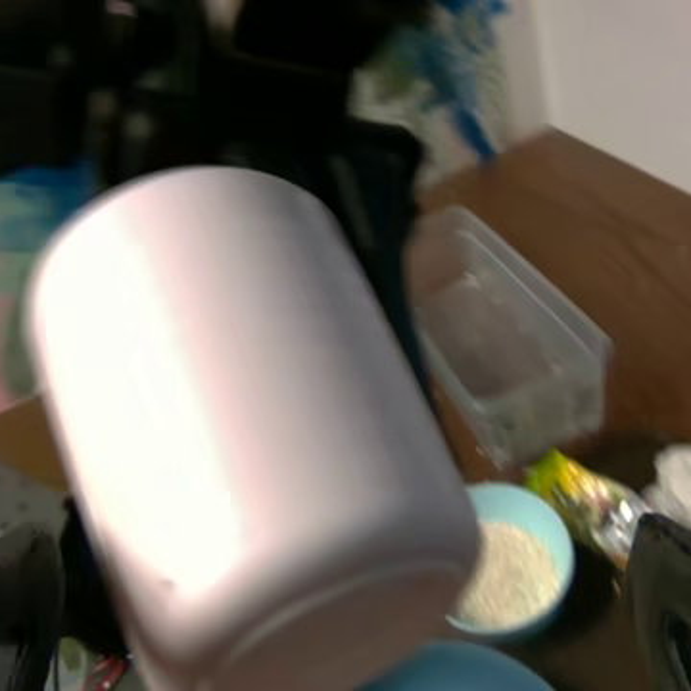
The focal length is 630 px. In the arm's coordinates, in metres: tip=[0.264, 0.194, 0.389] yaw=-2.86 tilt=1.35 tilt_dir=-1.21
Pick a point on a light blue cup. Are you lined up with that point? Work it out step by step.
Light blue cup: at (503, 501)
Spot straight below the gripper: (345, 571)
Offset right in the image ≈ 0.006 m
Offset up in the image ≈ 0.262 m
Image right, in the arm's axes = (cos(yaw), sin(yaw)) = (cos(-2.86), sin(-2.86)) = (-0.961, -0.278)
Image up, in the arm's axes = (-sin(yaw), cos(yaw)) = (0.278, -0.961)
Move = offset right × image right + offset up × image up = 0.006 × (-0.961, -0.278) + 0.262 × (0.278, -0.961) = (0.067, -0.253) m
New position = tip + move = (0.264, 0.194) + (0.067, -0.253) = (0.331, -0.059) m
Length of the move = √(0.067² + (-0.253)²) = 0.262 m
Lined up (within 0.02 m)? 0.262 ≥ 0.02, so no
